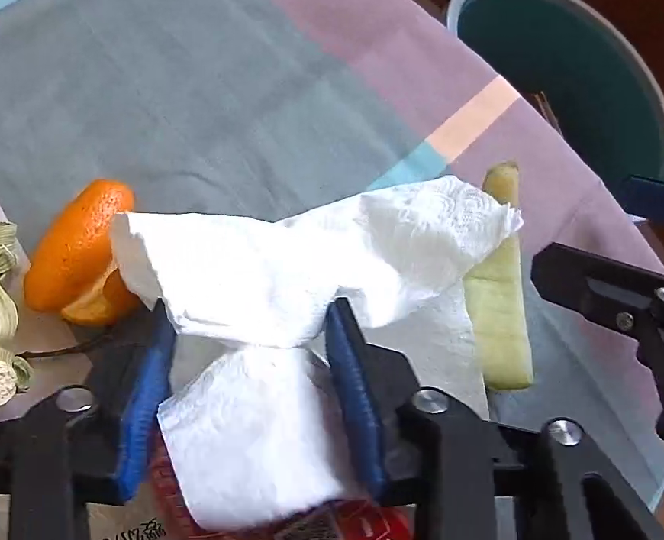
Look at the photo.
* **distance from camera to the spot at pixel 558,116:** 44.7 centimeters
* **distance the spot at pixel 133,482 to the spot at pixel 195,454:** 2.0 centimeters
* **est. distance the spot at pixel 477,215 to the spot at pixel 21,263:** 16.1 centimeters
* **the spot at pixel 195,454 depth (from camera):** 8.9 centimeters
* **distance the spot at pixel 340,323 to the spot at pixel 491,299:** 8.8 centimeters
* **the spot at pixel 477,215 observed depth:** 14.6 centimeters
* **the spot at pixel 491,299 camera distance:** 17.6 centimeters
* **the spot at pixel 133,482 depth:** 7.0 centimeters
